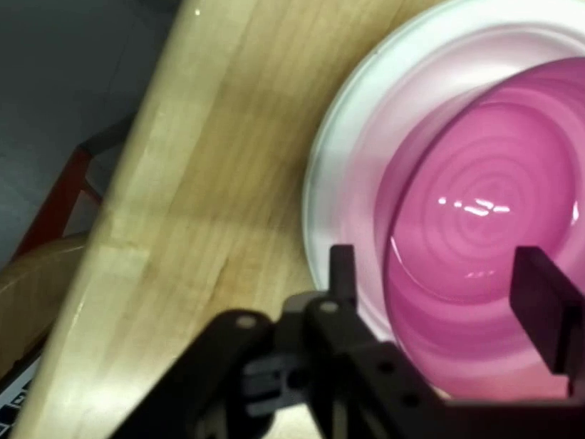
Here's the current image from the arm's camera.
Of the spot at <108, 346> and the spot at <325, 179>, the one with the larger depth is the spot at <108, 346>.
The segment joining the bowl @ <492, 157> and the spot at <39, 253> has a length of 17.4 inches.
Along the camera's viewing axis, the bowl @ <492, 157> is 7.8 inches out.
The spot at <39, 253> appears at a camera distance of 20.0 inches.
Measured point to point, the spot at <243, 239> and the spot at <325, 179> are 1.7 inches apart.
